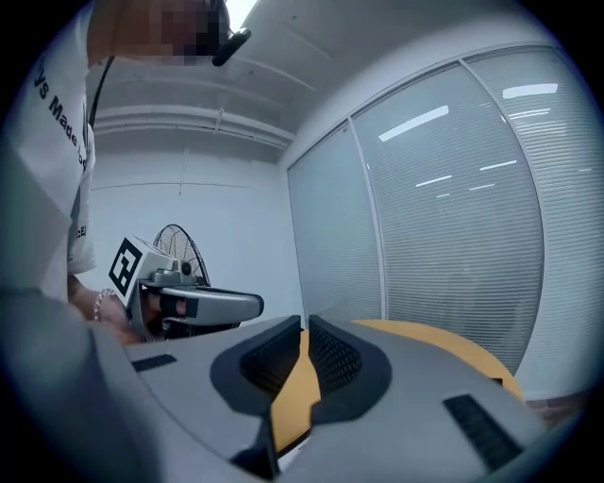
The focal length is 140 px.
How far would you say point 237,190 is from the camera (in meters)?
1.755

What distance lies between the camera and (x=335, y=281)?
1423 mm

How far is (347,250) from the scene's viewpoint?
1.285m

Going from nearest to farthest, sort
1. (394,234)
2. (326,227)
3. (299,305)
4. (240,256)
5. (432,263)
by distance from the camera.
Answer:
(432,263) → (394,234) → (326,227) → (240,256) → (299,305)

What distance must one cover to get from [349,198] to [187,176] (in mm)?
1924

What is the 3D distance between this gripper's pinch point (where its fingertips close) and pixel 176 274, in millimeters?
154

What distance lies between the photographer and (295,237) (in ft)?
6.366

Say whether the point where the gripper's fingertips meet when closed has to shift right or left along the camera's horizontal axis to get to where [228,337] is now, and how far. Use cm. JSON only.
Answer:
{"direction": "left", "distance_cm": 3.2}

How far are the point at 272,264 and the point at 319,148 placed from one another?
5.087 ft

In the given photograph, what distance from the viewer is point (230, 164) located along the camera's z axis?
173.7 cm

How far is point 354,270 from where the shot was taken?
1.239m

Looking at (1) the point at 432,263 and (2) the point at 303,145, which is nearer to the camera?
(1) the point at 432,263

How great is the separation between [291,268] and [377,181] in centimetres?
149.4

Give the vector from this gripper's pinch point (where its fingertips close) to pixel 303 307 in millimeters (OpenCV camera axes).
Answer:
(13, 852, 1869)

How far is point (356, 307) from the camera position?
4.024 feet

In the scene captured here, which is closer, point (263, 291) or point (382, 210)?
point (382, 210)

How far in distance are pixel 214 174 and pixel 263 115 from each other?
127.8 cm

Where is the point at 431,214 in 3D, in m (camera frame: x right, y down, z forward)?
(0.826, -0.194, 0.723)

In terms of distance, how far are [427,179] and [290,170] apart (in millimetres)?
1720

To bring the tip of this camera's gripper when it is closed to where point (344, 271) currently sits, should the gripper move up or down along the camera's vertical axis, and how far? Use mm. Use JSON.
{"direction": "down", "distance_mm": 200}

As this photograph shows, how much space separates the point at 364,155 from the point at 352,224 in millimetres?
622

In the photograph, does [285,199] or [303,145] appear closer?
[303,145]

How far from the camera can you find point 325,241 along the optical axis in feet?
4.964

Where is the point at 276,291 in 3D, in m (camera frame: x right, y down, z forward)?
(-0.360, 0.618, 1.839)

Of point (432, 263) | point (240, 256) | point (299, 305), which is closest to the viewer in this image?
point (432, 263)

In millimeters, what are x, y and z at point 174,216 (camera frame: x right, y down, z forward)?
(-1474, -324, 1291)

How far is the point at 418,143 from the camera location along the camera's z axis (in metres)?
0.703
